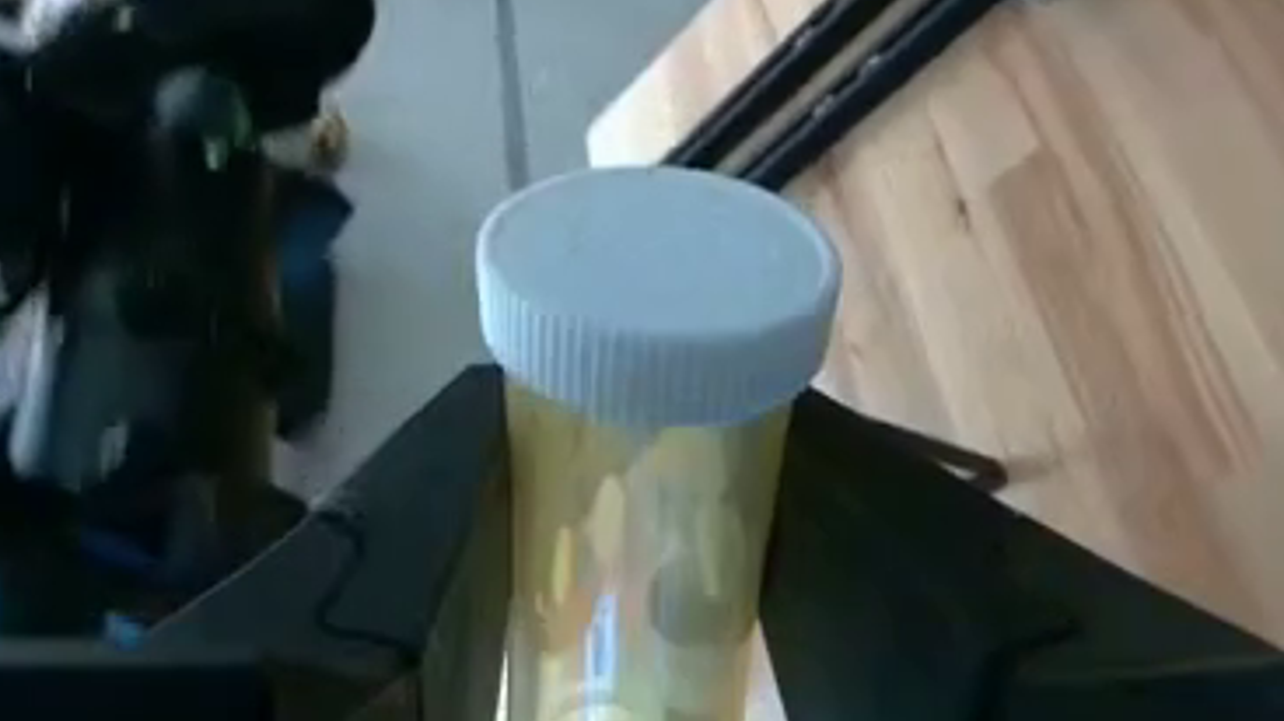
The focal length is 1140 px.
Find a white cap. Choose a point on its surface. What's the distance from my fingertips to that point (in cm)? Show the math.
Where the fingertips would meet: at (647, 425), depth ≈ 11.0 cm
White cap: at (655, 271), depth ≈ 8.9 cm
Forward = object depth - fingertip depth = 8.9 - 11.0 = -2.1 cm
Right of the fingertips ≈ -0.1 cm
Down from the fingertips ≈ -1.6 cm
Total distance = √(forward² + right² + down²) = √((-2.1)² + (-0.1)² + (-1.6)²) = 2.6 cm
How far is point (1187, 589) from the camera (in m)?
0.403
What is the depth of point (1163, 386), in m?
0.434
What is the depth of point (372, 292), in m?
3.617
